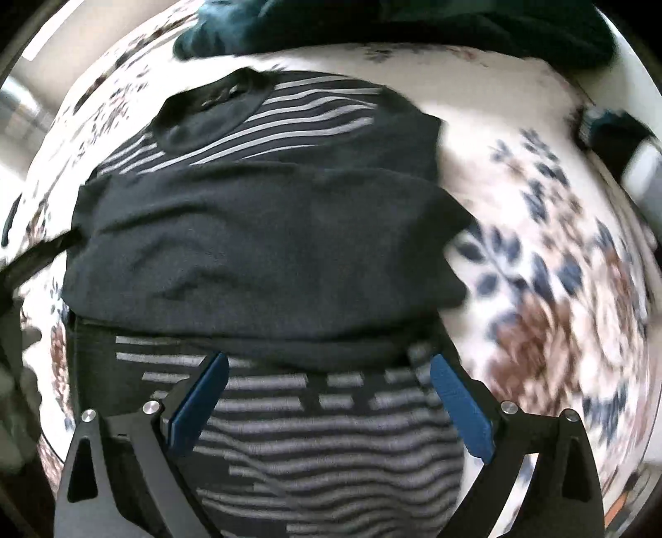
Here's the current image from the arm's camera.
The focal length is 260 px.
<question>Determine whether the point at <344, 216> or the point at <483, 409> is closer to the camera.
[A] the point at <344, 216>
[B] the point at <483, 409></question>
<answer>[B]</answer>
<question>Tell me the distance from the viewpoint to the point at <298, 294>.
[A] 17.1cm
[B] 26.7cm
[C] 11.0cm
[D] 41.7cm</question>
<answer>[A]</answer>
<question>Judging from the image, how far is the point at <298, 294> from the point at <183, 413>?
[A] 16.3cm
[B] 11.5cm</question>
<answer>[B]</answer>
<question>What's the camera's distance to the point at <129, 319>?
[A] 7.8cm
[B] 17.0cm</question>
<answer>[B]</answer>
<question>Pick the nearer of the point at <183, 413> and the point at <384, 210>.
[A] the point at <183, 413>
[B] the point at <384, 210></question>
<answer>[A]</answer>
<question>Not the pixel distance, the real one: how far is the point at <384, 210> from the point at <230, 164>?
[A] 34.3cm
[B] 13.5cm
[C] 21.5cm
[D] 8.4cm</question>
<answer>[B]</answer>
<question>The point at <230, 164>: less than 42cm from camera?
[A] Yes
[B] No</question>
<answer>[A]</answer>
